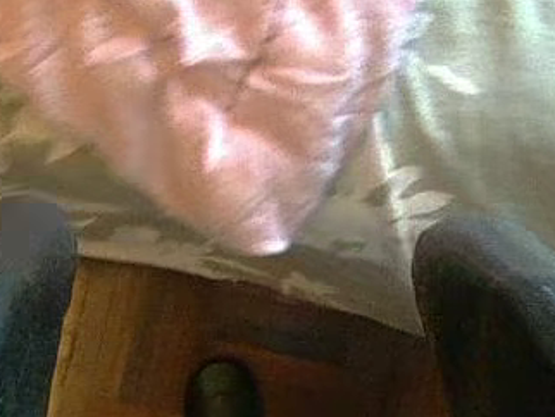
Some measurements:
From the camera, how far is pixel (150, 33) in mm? 187 millimeters
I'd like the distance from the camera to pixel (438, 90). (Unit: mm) 220 millimeters
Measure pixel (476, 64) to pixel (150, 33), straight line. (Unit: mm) 100 millimeters
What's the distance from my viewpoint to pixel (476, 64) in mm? 217 millimeters
